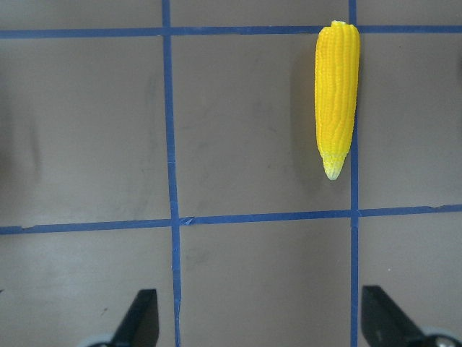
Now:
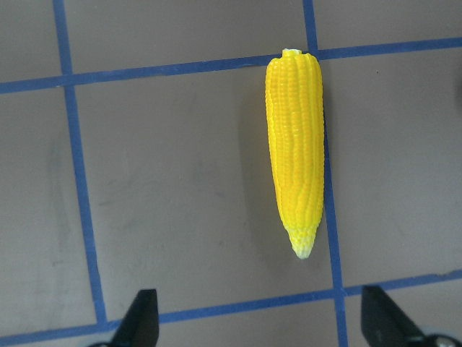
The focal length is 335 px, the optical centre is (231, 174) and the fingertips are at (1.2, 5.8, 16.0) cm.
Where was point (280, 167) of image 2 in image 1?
[323, 107]
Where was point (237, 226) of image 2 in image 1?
[283, 154]
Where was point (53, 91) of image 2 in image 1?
[154, 38]
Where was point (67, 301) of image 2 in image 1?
[150, 199]
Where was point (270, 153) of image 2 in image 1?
[315, 98]
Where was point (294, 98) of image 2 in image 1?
[339, 56]
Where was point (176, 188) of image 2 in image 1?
[239, 121]
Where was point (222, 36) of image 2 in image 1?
[285, 8]
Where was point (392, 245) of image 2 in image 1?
[398, 181]
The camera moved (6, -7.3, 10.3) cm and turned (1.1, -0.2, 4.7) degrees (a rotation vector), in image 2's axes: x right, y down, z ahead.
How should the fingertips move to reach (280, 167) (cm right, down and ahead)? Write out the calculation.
Same point in image 1: (323, 107)
Lens distortion: small
Without the rotation = (323, 107) rotated by (-1.1, 0.2, -4.7) degrees = (318, 106)
Shift in y = 106 - 167 = -61 px
Pixels from centre = 106 - 174 = -68 px
Depth = (focal length * move down - pixels from centre * move ahead) / shift = (335 * (-7.3) - (-68) * 10.3) / (-61) = (-2445.5 - (-700.4)) / (-61) = -1745.1 / (-61) = 28.6 cm
Right of the camera = (x - centre x) * depth / focal length = (280 - 231) * 28.6 / 335 = 4.2 cm
Down from the camera = (y - centre y) * depth / focal length = (167 - 174) * 28.6 / 335 = -0.6 cm
Offset = (right, down, depth) - fingertips = (4.2, -0.6, 28.6) - (1.2, 5.8, 16.0) = (3.0, -6.4, 12.6) cm
Would closing now pinch that exact spot? no
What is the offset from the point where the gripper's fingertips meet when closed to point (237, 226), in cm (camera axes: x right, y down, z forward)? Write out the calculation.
Same point in image 1: (283, 154)
Lens distortion: small
Without the rotation = (283, 154) rotated by (-1.1, 0.2, -4.7) degrees = (283, 156)
Shift in y = 156 - 226 = -70 px
Pixels from centre = 156 - 174 = -18 px
Depth = (focal length * move down - pixels from centre * move ahead) / shift = (335 * (-7.3) - (-18) * 10.3) / (-70) = (-2445.5 - (-185.4)) / (-70) = -2260.1 / (-70) = 32.3 cm
Right of the camera = (x - centre x) * depth / focal length = (237 - 231) * 32.3 / 335 = 0.6 cm
Down from the camera = (y - centre y) * depth / focal length = (226 - 174) * 32.3 / 335 = 5.0 cm
Offset = (right, down, depth) - fingertips = (0.6, 5.0, 32.3) - (1.2, 5.8, 16.0) = (-0.6, -0.8, 16.3) cm
Would closing now pinch that exact spot? no
